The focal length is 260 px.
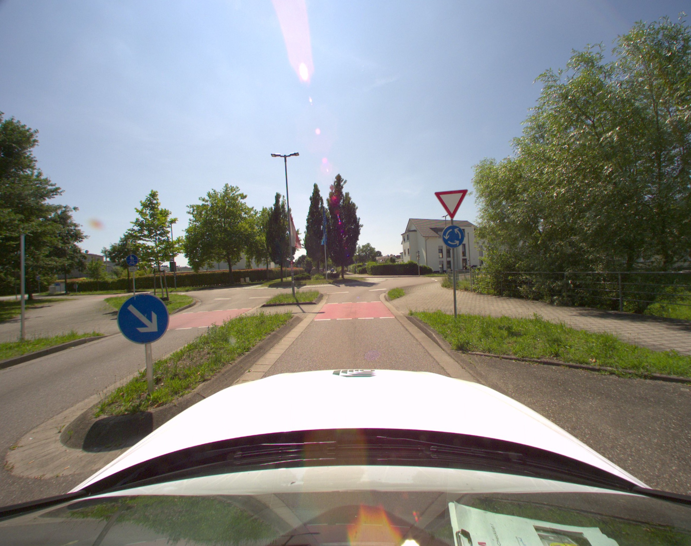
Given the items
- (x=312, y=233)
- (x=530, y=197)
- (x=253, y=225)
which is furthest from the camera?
(x=253, y=225)

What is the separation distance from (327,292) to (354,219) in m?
12.6

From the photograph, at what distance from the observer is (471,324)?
234 inches

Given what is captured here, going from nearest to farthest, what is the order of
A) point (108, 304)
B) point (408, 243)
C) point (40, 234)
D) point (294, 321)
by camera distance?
point (294, 321) → point (40, 234) → point (108, 304) → point (408, 243)

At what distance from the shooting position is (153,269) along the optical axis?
17.2 m

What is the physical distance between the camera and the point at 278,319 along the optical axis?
281 inches

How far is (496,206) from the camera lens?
34.8ft

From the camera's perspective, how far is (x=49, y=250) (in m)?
18.4

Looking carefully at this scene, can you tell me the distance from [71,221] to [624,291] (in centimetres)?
4201

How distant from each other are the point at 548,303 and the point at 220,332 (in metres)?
9.43

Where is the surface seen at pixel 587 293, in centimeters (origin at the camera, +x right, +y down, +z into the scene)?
(678, 61, 740)

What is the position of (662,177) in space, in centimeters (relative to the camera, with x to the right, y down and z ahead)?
(653, -193, 541)

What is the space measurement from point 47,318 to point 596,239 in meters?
23.4

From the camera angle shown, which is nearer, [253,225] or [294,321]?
[294,321]

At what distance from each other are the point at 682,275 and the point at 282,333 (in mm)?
9661

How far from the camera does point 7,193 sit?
13152 millimetres

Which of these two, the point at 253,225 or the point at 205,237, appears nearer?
the point at 205,237

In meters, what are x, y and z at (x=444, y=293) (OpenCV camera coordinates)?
(4.75, 1.10, 13.11)

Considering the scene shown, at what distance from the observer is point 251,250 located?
121ft

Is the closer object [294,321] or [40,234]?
[294,321]

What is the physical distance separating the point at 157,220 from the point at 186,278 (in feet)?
105

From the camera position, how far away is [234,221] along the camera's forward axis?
39119mm

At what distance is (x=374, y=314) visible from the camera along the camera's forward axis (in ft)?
29.6
